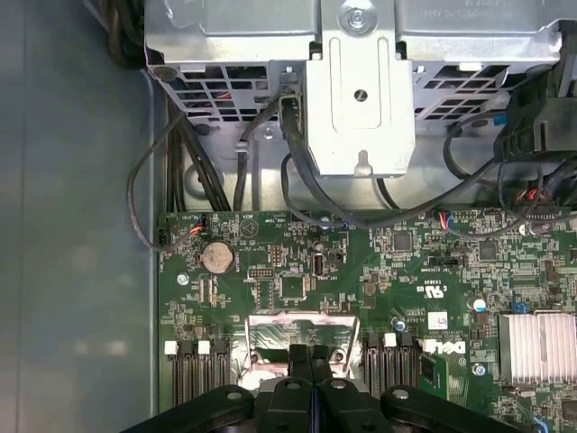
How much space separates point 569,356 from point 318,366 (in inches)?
7.77

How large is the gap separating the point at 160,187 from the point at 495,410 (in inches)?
10.61

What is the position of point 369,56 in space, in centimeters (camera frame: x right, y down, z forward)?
(3.8, -7.4, 16.1)

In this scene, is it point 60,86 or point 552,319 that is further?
point 552,319

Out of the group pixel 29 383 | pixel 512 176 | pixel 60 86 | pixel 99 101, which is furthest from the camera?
pixel 512 176

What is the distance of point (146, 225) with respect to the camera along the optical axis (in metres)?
0.224

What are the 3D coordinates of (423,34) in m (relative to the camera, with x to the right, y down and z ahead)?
(0.063, -0.086, 0.163)

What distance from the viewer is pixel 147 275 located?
0.742ft

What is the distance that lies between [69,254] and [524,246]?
26.7 cm

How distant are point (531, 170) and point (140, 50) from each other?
26.7cm

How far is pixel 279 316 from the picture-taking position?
0.236 meters

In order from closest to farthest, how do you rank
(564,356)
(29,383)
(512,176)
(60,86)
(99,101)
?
(29,383), (60,86), (99,101), (564,356), (512,176)

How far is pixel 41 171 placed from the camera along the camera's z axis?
0.126 meters

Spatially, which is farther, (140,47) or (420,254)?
(420,254)

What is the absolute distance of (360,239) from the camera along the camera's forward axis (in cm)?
23.9

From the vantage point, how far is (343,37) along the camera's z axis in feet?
0.530

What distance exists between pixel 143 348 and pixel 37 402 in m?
0.097

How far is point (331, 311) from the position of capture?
23.6 centimetres

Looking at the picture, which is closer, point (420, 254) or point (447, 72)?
point (447, 72)

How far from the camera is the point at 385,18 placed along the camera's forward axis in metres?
0.162

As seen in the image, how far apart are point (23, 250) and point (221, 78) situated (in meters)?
0.116

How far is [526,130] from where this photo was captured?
6.80 inches

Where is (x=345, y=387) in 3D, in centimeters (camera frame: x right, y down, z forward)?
(1.9, 5.2, 11.1)
